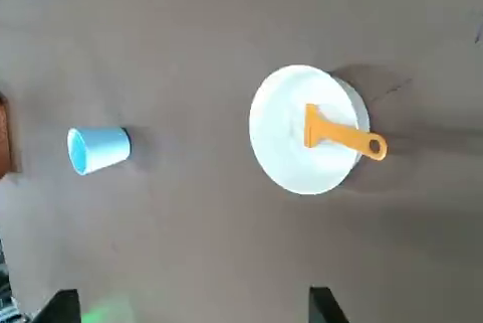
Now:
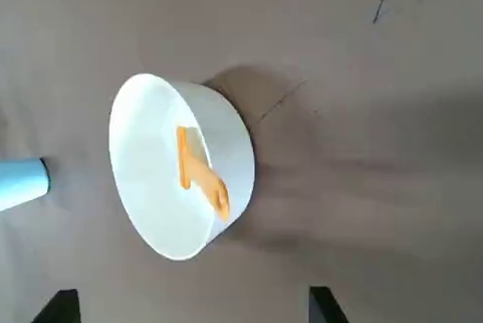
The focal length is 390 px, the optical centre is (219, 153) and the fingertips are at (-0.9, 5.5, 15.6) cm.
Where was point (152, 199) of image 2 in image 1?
[277, 155]
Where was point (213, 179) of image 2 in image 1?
[366, 135]
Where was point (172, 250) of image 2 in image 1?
[301, 188]
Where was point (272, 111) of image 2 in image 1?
[387, 96]
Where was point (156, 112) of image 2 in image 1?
[286, 92]
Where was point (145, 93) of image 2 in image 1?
[286, 78]
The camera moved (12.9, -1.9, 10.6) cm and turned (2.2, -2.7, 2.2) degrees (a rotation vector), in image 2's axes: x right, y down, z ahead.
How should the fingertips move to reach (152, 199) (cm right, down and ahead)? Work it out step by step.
In image 1: (277, 155)
Lens distortion: small
Corrected for the turn = (277, 155) rotated by (-2.2, 2.7, -2.2) degrees = (296, 167)
Disparity in x = 296 − 152 = 144 px
Pixels from centre = 296 − 219 = 77 px
Depth = (focal length × move right − pixels from centre × move ahead) / disparity = (390 × 12.9 − 77 × 10.6) / 144 = (5031 − 816.2) / 144 = 4214.8 / 144 = 29.3 cm
Right of the camera = (x − centre x) × depth / focal length = (152 − 219) × 29.3 / 390 = -5.0 cm
Down from the camera = (y − centre y) × depth / focal length = (199 − 153) × 29.3 / 390 = 3.5 cm
Offset = (right, down, depth) − fingertips = (-5.0, 3.5, 29.3) − (-0.9, 5.5, 15.6) = (-4.1, -2.0, 13.7) cm
Is that point where the fingertips would close? no
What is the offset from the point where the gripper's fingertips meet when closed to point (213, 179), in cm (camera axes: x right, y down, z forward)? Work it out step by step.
In image 1: (366, 135)
Lens distortion: small
Corrected for the turn = (366, 135) rotated by (-2.2, 2.7, -2.2) degrees = (387, 144)
Disparity in x = 387 − 213 = 174 px
Pixels from centre = 387 − 219 = 168 px
Depth = (focal length × move right − pixels from centre × move ahead) / disparity = (390 × 12.9 − 168 × 10.6) / 174 = (5031 − 1780.8) / 174 = 3250.2 / 174 = 18.7 cm
Right of the camera = (x − centre x) × depth / focal length = (213 − 219) × 18.7 / 390 = -0.3 cm
Down from the camera = (y − centre y) × depth / focal length = (179 − 153) × 18.7 / 390 = 1.2 cm
Offset = (right, down, depth) − fingertips = (-0.3, 1.2, 18.7) − (-0.9, 5.5, 15.6) = (0.6, -4.3, 3.1) cm
Is that point where the fingertips would close? no
